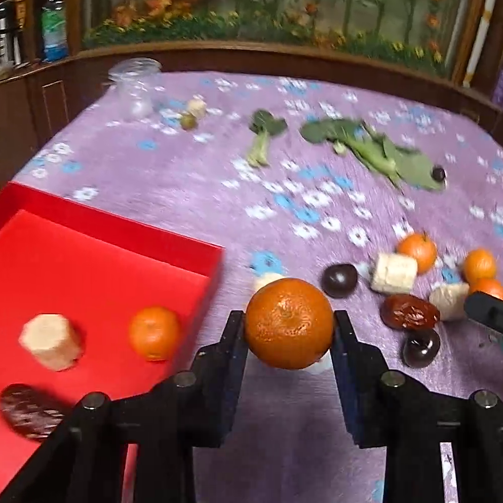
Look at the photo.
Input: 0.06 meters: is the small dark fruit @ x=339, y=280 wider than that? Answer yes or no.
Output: No
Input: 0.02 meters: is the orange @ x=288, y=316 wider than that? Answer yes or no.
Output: Yes
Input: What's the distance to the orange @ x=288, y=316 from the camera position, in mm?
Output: 104 millimeters
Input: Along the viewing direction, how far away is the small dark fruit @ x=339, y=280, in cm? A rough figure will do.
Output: 22 centimeters
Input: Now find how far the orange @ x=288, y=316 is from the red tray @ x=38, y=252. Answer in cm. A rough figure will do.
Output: 23 centimeters
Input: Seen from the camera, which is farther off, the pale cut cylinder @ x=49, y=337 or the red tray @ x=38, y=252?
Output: The red tray
